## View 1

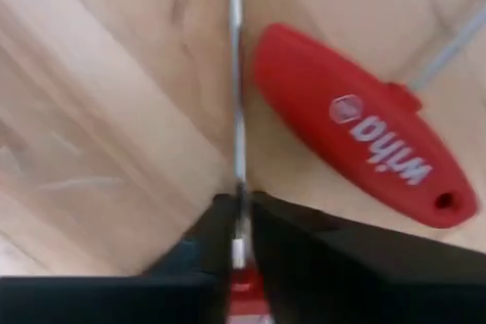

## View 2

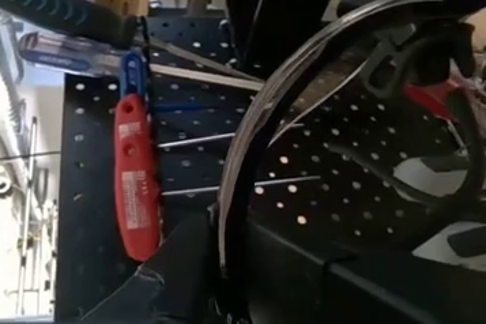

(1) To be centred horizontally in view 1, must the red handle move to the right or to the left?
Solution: left
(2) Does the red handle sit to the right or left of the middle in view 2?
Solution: left
